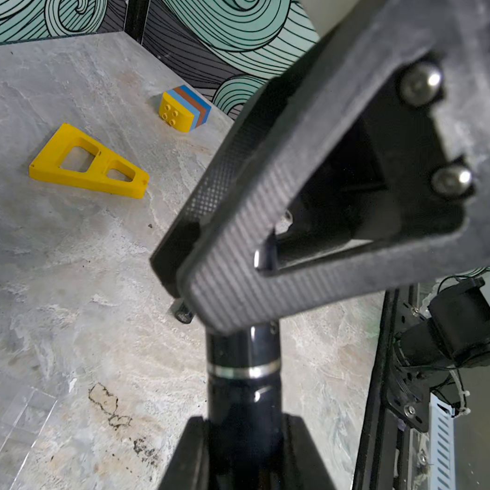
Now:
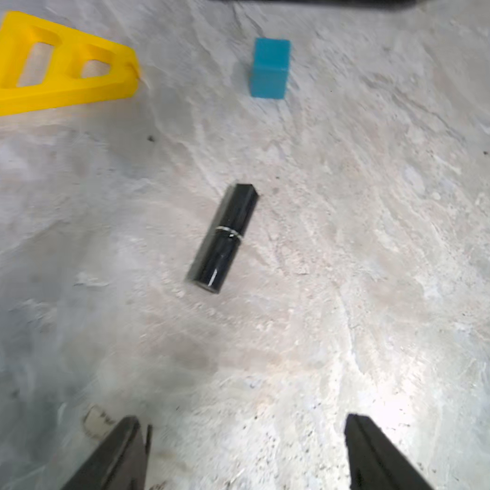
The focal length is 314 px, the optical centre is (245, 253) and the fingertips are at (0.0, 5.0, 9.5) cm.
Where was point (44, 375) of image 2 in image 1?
[61, 357]
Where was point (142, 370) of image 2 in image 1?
[135, 363]
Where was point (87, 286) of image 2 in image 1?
[99, 304]
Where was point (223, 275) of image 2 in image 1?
[193, 315]
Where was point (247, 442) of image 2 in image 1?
[200, 415]
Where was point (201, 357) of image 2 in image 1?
[174, 361]
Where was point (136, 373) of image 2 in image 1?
[130, 365]
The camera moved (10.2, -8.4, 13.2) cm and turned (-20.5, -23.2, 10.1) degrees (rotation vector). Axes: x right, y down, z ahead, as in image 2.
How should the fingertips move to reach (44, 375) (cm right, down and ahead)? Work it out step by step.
Match in image 1: (61, 357)
Lens distortion: small
Without the rotation = (61, 357) rotated by (20.5, 23.2, -10.1) degrees = (219, 250)
Disparity in x = 219 - 44 = 175 px
Pixels from centre = 219 - 245 = -26 px
Depth = (focal length × move right - pixels from centre × move ahead) / disparity = (314 × 10.2 - (-26) × 13.2) / 175 = (3202.8 - (-343.2)) / 175 = 3546 / 175 = 20.3 cm
Right of the camera ≈ -13.0 cm
Down from the camera ≈ 7.3 cm
From the fingertips = (right, down, depth) - fingertips = (-13.0, 7.3, 20.3) - (0.0, 5.0, 9.5) = (-13.0, 2.3, 10.8) cm
Between the fingers? no
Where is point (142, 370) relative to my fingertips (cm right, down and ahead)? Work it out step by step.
Match in image 1: (135, 363)
Lens distortion: small
Without the rotation = (135, 363) rotated by (20.5, 23.2, -10.1) degrees = (279, 248)
Disparity in x = 279 - 142 = 137 px
Pixels from centre = 279 - 245 = 34 px
Depth = (focal length × move right - pixels from centre × move ahead) / disparity = (314 × 10.2 - 34 × 13.2) / 137 = (3202.8 - 448.8) / 137 = 2754 / 137 = 20.1 cm
Right of the camera ≈ -6.5 cm
Down from the camera ≈ 7.0 cm
From the fingertips = (right, down, depth) - fingertips = (-6.5, 7.0, 20.1) - (0.0, 5.0, 9.5) = (-6.5, 2.0, 10.6) cm
Between the fingers? no
